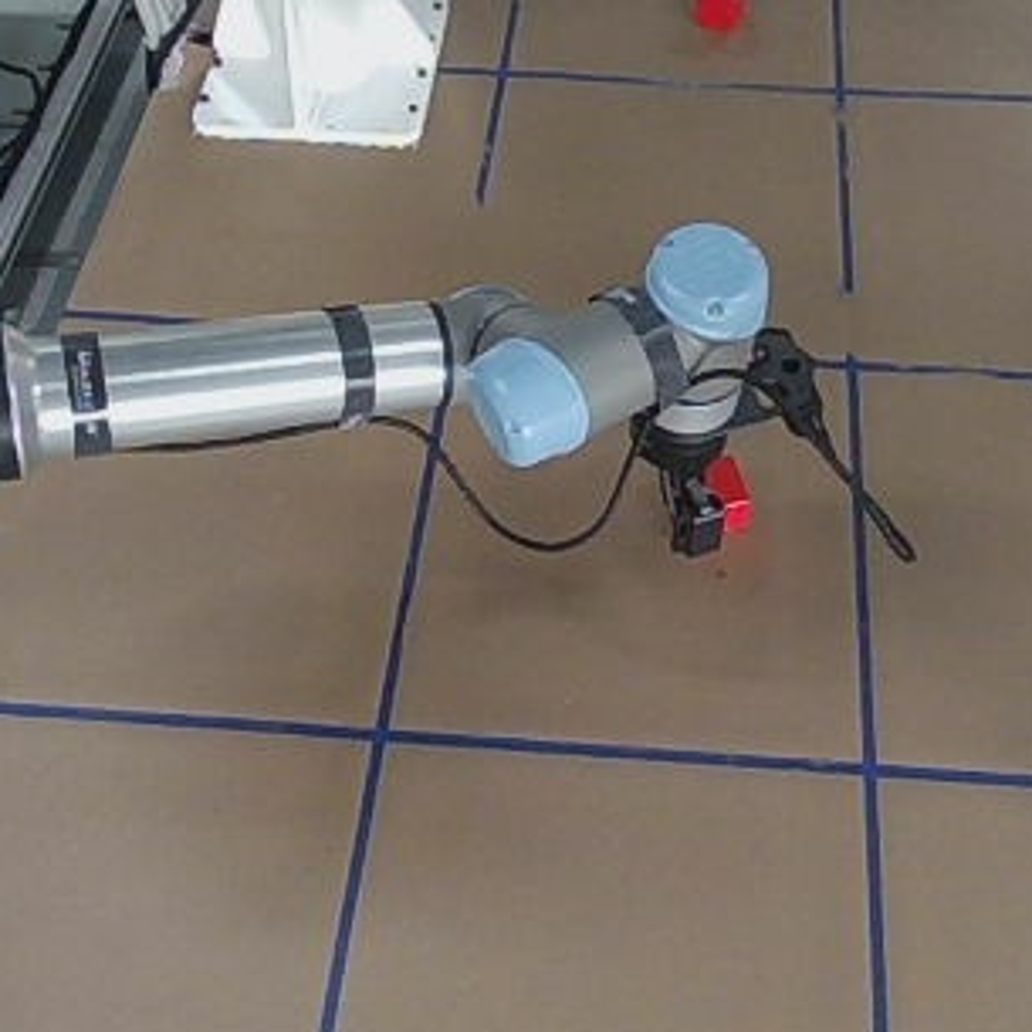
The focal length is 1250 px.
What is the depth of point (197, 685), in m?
1.05
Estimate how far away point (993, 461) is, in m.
1.18
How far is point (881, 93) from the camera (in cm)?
146.8
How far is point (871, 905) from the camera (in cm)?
95.0
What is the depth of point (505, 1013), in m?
0.91
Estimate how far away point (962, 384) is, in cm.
122.8
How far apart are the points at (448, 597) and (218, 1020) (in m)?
0.36
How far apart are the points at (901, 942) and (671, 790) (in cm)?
20.4
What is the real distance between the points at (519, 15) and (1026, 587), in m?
0.92
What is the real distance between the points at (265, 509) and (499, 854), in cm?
38.5
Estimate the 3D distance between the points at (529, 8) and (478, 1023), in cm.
113.8
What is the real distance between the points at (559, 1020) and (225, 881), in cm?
27.7
